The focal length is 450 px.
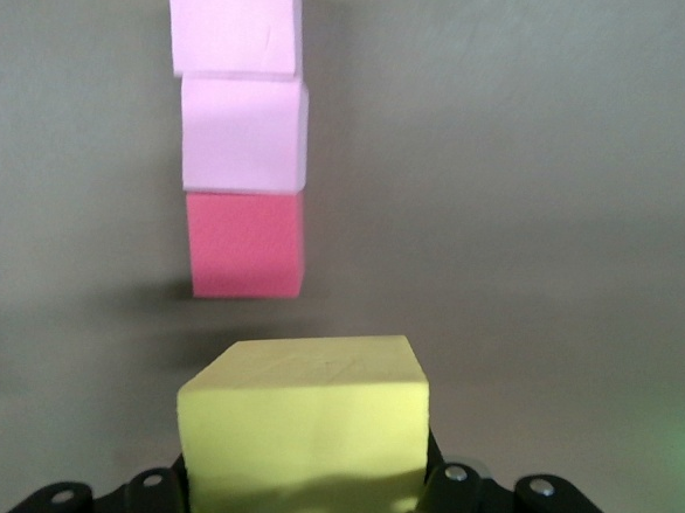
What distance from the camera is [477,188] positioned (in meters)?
0.300

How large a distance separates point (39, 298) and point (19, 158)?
9.4 centimetres

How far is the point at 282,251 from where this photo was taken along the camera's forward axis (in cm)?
25.2

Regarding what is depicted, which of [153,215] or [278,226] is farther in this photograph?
[153,215]

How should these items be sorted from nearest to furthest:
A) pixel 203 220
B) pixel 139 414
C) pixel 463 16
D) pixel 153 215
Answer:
pixel 203 220 → pixel 463 16 → pixel 153 215 → pixel 139 414

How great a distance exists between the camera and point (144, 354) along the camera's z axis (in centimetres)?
31.9

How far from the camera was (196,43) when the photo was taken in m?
0.224

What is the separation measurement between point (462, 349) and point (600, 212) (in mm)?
133

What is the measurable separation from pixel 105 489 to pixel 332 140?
12.10 inches

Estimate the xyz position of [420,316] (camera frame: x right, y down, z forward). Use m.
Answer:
(0.055, 0.042, 0.317)

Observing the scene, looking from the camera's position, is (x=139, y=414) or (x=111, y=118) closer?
(x=111, y=118)

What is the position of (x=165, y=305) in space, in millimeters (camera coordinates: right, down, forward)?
(-122, 34, 312)

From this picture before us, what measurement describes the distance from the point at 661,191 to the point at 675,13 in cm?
11.0

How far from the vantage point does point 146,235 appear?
0.992 feet

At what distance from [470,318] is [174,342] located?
0.685 ft

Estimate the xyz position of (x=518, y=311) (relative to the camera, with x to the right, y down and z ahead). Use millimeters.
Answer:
(124, 39, 317)

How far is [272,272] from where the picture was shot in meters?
0.254

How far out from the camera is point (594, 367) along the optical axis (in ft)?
1.064

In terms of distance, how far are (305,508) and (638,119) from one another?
0.312 m

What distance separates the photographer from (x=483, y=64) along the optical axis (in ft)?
0.934

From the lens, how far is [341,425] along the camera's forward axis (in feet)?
0.346

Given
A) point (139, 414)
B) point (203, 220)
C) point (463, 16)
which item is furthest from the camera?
point (139, 414)

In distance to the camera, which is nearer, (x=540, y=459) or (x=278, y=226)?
(x=278, y=226)
